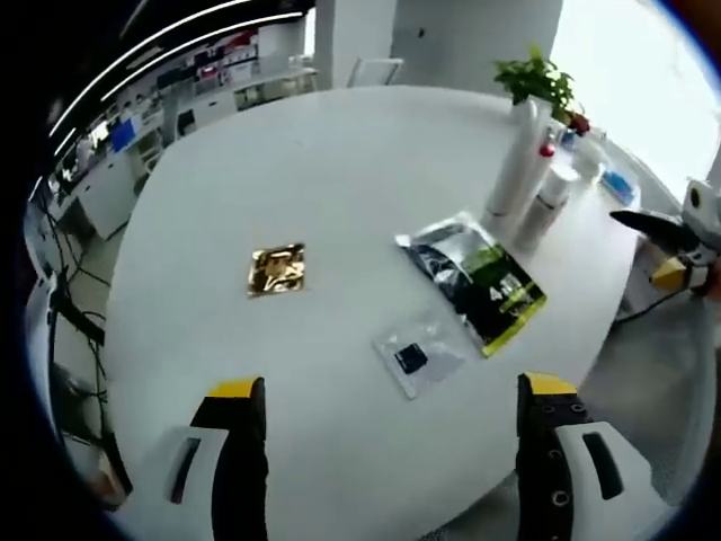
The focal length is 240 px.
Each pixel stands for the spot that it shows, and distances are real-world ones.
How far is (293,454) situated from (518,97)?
43.61 inches

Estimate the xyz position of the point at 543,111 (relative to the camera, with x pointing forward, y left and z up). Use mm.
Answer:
(161, -167, 174)

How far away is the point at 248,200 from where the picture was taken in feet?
1.021

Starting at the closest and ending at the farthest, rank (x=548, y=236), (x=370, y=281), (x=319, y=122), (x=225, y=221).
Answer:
(x=370, y=281) < (x=225, y=221) < (x=548, y=236) < (x=319, y=122)

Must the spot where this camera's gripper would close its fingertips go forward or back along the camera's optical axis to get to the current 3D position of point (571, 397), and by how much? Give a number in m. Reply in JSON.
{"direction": "back", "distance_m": 0.055}

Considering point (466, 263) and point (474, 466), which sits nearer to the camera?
point (474, 466)

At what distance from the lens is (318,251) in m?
0.260

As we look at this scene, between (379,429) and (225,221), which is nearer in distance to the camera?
(379,429)

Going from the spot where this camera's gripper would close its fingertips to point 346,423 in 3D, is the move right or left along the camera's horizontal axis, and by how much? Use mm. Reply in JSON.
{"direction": "left", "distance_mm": 28}

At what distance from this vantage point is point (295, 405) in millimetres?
168

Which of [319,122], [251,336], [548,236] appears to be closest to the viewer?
[251,336]

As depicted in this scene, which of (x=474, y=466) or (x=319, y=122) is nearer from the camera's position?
(x=474, y=466)

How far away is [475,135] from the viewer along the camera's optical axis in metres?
0.528

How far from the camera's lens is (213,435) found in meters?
0.137

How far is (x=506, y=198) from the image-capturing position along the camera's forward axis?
0.249 meters

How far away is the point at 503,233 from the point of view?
286 millimetres

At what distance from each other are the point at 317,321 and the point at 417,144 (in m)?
0.411

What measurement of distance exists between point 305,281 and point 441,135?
18.82 inches

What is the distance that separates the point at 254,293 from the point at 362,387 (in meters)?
0.146

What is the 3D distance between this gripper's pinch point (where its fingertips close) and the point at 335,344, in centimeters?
8.9

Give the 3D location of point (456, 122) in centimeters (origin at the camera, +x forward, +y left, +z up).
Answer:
(58.1, -21.7, 46.2)

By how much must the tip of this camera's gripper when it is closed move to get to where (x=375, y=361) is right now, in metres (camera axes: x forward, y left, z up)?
(0.072, 0.005, -0.022)

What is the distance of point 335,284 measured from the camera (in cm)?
23.8

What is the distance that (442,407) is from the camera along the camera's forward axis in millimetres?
175

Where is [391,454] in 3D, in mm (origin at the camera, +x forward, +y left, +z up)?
(151, -6, -141)

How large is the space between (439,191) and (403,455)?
1.124 ft

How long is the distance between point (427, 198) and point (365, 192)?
0.295ft
